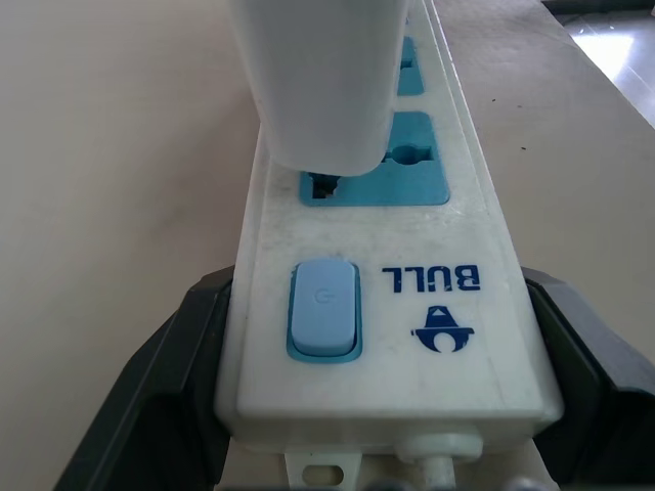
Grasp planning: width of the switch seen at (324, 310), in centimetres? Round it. 1 cm
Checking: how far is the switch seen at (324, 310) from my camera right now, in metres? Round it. 0.07 m
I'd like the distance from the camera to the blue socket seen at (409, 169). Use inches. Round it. 4 in
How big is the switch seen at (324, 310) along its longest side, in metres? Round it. 0.02 m
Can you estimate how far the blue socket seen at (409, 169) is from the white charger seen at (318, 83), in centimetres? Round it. 4 cm
